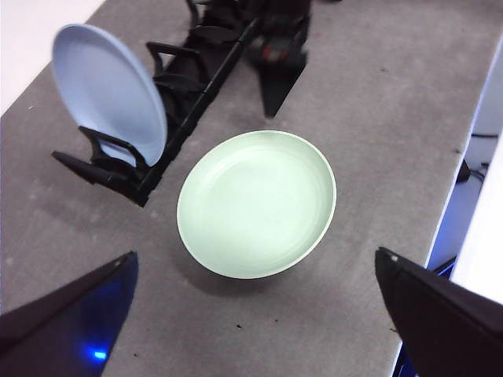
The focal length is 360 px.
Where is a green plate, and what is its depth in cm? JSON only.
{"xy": [255, 204], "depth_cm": 45.4}
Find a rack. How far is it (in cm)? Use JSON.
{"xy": [197, 71], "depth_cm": 57.4}
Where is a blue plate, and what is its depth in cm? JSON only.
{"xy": [106, 89], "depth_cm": 48.9}
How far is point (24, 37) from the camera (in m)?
0.69
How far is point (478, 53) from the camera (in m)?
0.47
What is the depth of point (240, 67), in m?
0.58
